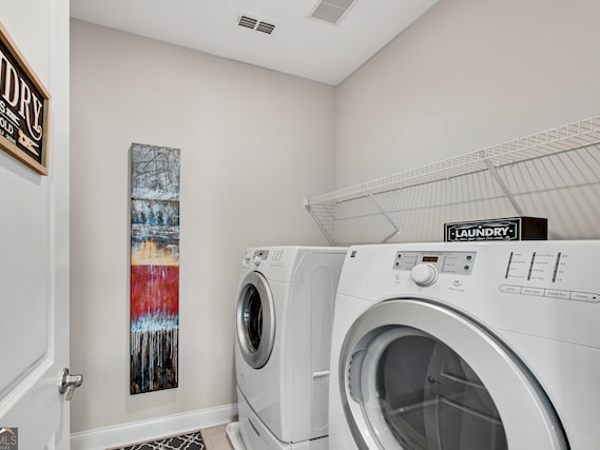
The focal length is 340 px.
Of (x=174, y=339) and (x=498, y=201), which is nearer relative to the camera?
(x=498, y=201)

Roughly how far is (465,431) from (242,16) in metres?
2.18

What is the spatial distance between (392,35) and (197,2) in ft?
3.86

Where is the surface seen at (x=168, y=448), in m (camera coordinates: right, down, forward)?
(-0.77, 1.31, 1.96)

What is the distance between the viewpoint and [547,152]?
139 centimetres

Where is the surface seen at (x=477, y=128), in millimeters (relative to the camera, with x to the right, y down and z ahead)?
(852, -468, 1670)

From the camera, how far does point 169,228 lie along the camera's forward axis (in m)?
2.08

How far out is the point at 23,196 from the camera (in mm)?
606

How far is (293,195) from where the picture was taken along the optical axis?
2.60 metres

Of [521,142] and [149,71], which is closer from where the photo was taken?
[521,142]

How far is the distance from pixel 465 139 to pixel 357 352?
1.23 m

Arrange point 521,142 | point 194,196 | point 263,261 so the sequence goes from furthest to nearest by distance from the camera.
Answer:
point 194,196 > point 263,261 > point 521,142

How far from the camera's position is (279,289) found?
161cm

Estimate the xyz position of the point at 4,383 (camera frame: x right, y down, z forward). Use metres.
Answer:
(-0.47, 0.25, 0.53)

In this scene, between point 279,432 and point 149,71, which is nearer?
point 279,432

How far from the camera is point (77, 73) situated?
194 centimetres

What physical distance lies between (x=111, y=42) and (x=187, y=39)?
0.45 m

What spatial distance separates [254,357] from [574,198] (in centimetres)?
156

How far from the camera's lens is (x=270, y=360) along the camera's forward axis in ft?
5.30

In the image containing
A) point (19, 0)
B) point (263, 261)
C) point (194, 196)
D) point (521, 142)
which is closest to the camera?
point (19, 0)

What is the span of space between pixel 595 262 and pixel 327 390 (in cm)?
129

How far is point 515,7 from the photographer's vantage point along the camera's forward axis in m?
1.51

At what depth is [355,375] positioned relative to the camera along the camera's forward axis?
1.09 metres
